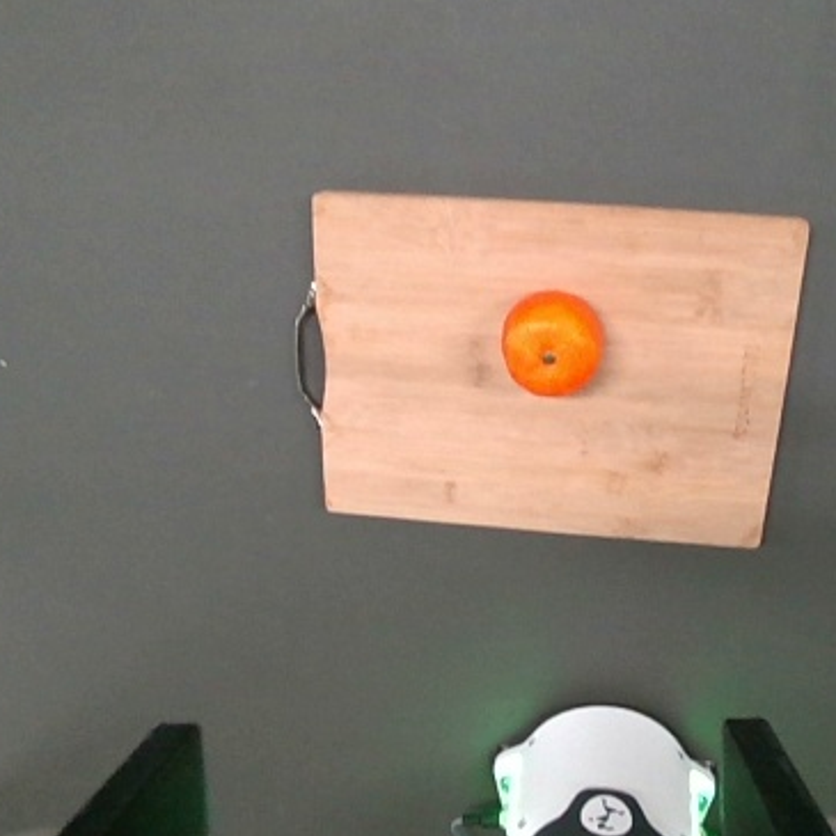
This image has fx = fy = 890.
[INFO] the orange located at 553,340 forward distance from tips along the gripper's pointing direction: 40.6 cm.
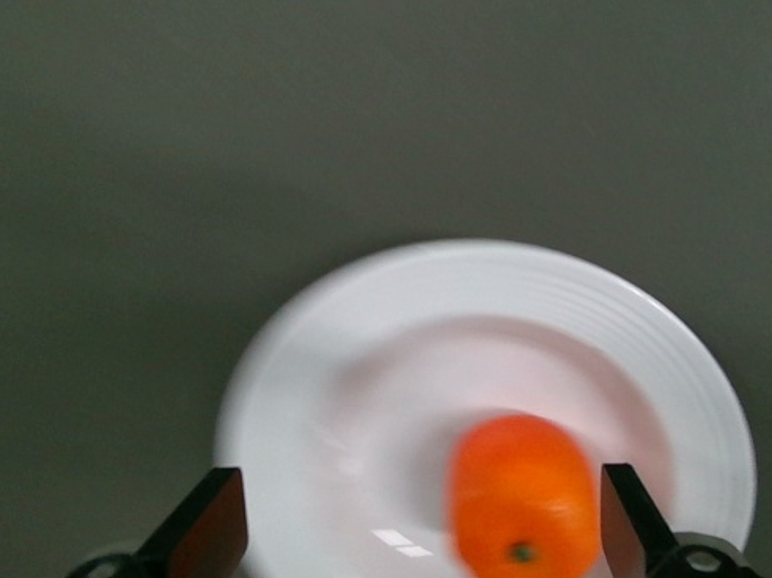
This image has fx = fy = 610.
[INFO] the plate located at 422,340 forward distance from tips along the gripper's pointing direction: 9.1 cm.
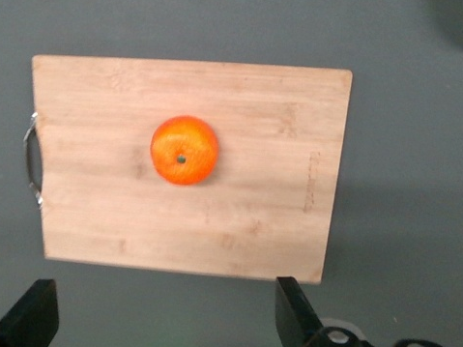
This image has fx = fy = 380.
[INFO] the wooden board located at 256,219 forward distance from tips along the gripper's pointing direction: 25.3 cm.
